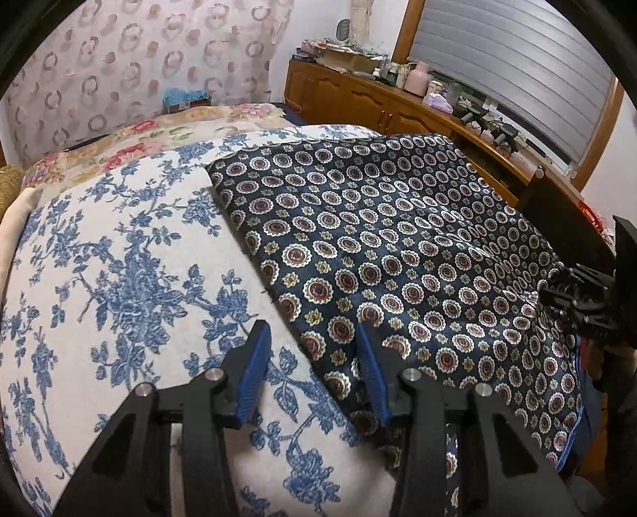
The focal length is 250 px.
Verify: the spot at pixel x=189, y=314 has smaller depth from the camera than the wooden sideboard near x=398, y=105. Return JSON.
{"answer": true}

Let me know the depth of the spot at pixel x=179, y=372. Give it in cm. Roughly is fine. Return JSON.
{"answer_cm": 11}

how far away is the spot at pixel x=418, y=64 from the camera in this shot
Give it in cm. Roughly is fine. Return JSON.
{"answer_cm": 112}

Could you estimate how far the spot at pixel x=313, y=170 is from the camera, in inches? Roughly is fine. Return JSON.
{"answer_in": 9}

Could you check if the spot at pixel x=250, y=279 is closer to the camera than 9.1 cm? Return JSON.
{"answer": false}

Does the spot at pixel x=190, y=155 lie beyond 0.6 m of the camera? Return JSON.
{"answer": false}

